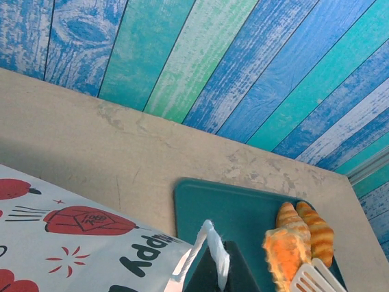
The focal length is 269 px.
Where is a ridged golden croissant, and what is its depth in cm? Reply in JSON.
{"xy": [317, 232], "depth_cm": 56.9}
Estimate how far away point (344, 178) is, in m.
0.889
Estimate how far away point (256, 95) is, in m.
0.608
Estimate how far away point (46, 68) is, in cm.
48.0
